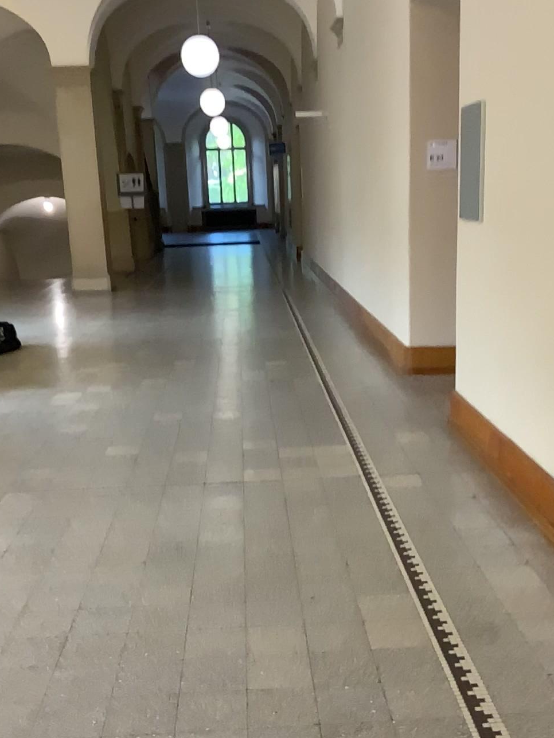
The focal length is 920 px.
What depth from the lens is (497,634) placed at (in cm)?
295

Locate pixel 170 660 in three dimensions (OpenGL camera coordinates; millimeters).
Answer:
(-338, -928, -2874)

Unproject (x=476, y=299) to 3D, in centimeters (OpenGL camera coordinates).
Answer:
(109, 38, -502)

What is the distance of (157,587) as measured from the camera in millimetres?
3427

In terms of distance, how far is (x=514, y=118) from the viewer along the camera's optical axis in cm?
416

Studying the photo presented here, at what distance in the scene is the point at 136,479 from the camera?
4.71m

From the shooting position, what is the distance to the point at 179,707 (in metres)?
2.60

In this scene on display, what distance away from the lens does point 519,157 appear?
4.14m

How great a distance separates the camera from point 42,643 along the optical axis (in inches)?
118

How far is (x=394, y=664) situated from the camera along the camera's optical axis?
2799 mm

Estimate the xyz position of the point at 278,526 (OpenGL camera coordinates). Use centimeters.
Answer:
(1, -70, -401)

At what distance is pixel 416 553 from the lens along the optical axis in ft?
12.0
